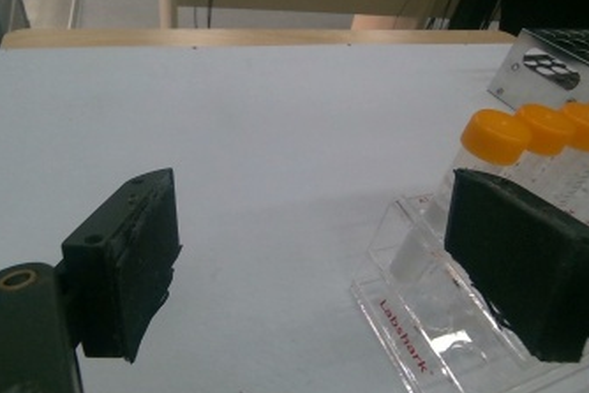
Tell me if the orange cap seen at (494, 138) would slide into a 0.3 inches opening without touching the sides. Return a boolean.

false

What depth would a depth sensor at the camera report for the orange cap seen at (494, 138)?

5.1 inches

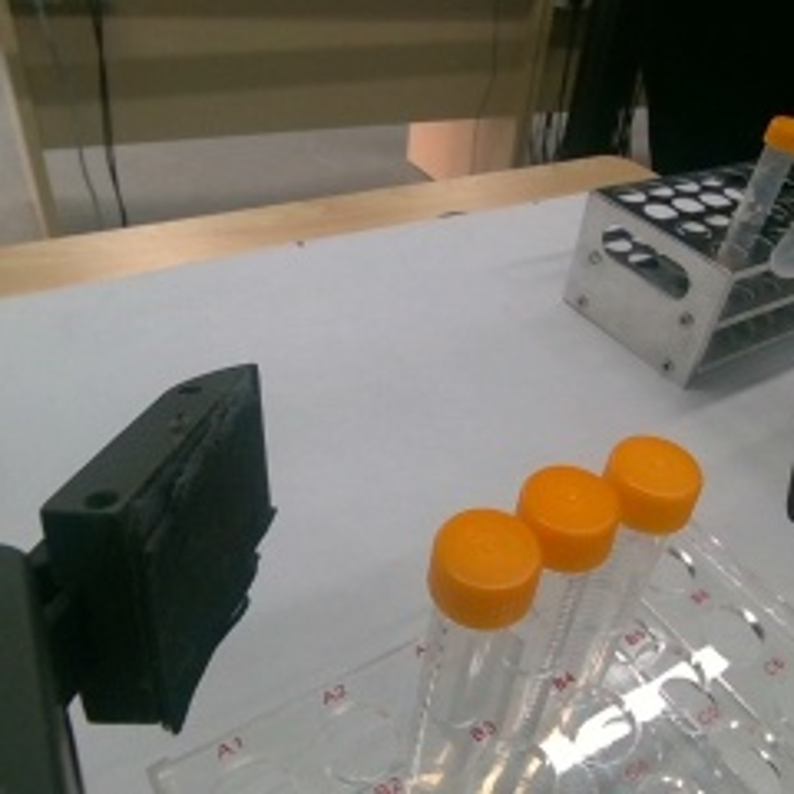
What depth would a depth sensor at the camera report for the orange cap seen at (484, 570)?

5.1 inches

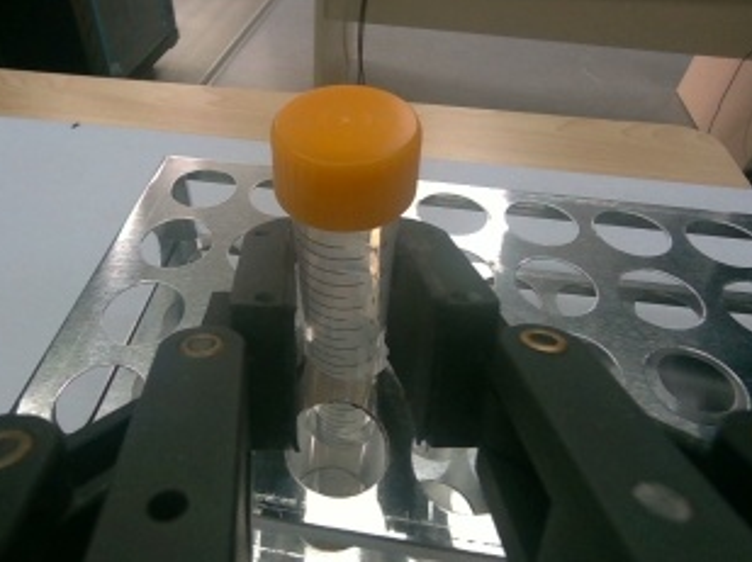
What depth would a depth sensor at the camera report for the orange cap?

2.6 inches

